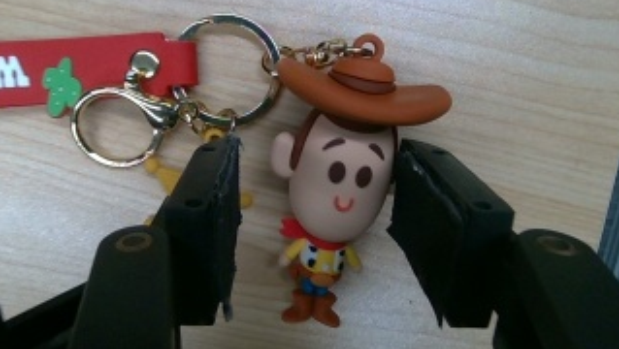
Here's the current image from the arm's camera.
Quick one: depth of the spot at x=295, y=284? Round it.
12 cm

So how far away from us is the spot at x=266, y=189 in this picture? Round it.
12 cm

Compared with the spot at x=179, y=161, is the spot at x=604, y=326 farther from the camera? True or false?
false

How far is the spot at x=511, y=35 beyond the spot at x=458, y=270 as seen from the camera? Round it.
5 cm

